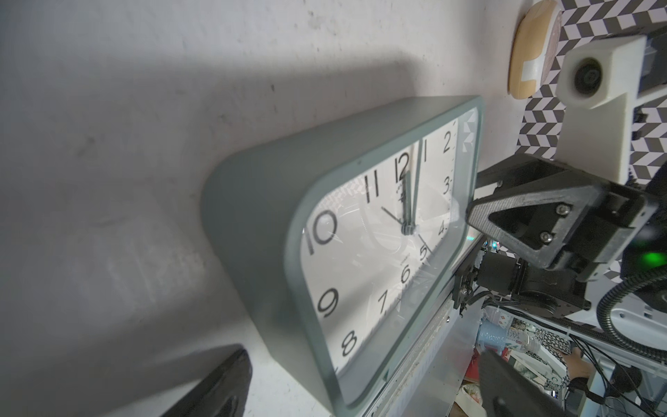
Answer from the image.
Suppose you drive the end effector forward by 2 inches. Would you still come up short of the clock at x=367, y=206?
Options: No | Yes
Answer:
No
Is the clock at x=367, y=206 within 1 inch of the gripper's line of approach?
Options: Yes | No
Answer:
No
